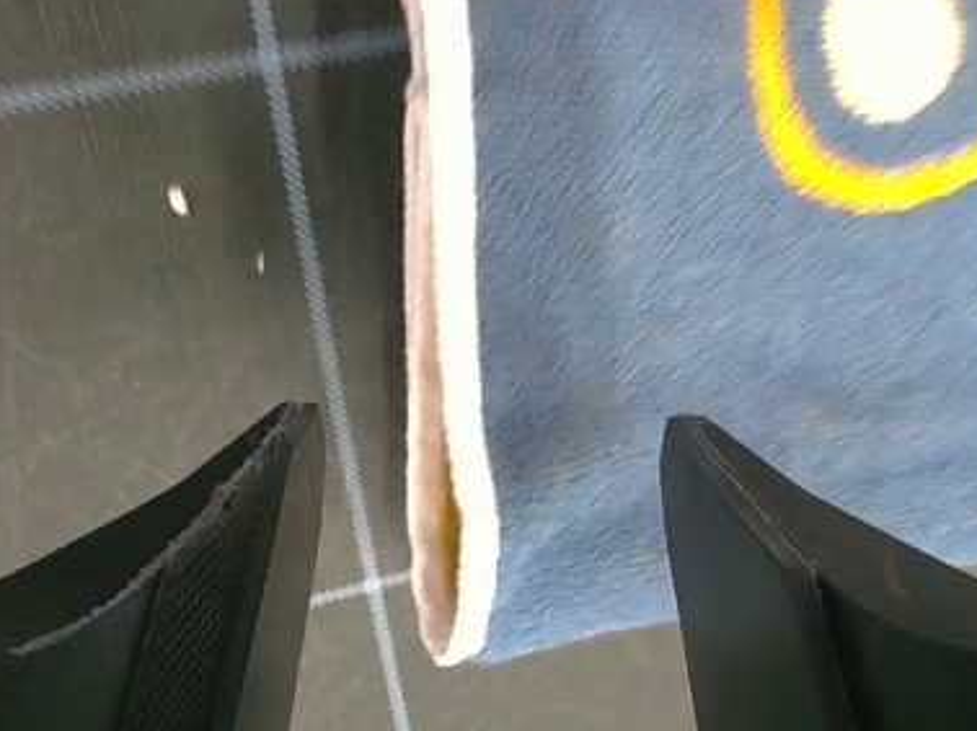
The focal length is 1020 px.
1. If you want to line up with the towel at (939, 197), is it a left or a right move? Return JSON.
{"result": "right"}
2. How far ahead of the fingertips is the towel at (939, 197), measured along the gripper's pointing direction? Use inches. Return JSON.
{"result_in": 1.9}
